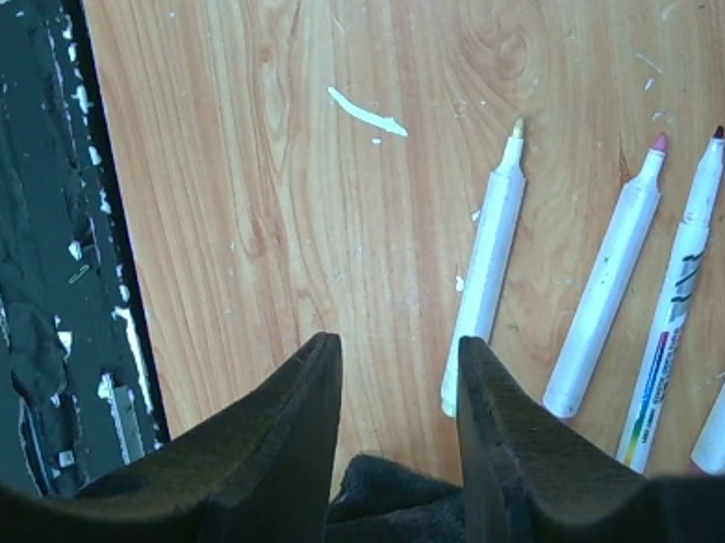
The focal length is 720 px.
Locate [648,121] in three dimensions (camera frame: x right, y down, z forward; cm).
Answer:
(9.7, -5.1, 23.5)

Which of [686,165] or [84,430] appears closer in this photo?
[686,165]

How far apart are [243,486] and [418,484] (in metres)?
0.216

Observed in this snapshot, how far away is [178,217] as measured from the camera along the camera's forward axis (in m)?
0.300

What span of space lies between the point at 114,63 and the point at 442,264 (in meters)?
0.153

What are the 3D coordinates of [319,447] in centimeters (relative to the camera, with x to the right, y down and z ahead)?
(-0.7, 3.0, 12.7)

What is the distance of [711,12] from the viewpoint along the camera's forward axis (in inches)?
8.75

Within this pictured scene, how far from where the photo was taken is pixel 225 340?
30.6 cm

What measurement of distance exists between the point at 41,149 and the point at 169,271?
7.5cm

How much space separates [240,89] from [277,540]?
217 mm

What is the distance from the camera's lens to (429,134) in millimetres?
260

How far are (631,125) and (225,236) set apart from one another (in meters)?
0.161

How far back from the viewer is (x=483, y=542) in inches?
3.71

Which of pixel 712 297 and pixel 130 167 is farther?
pixel 130 167

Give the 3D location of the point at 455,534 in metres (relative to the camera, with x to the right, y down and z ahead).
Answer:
(0.030, 0.083, 0.228)

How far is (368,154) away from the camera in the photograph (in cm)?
26.9

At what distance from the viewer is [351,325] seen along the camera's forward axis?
0.286 metres

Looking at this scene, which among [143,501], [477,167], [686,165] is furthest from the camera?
[477,167]

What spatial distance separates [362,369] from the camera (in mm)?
289

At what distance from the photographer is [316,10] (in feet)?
0.864

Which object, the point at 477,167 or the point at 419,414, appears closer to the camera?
the point at 477,167

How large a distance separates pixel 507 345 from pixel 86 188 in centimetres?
18.5

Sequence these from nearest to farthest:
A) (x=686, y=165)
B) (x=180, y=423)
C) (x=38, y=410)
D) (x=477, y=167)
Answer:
1. (x=686, y=165)
2. (x=477, y=167)
3. (x=180, y=423)
4. (x=38, y=410)
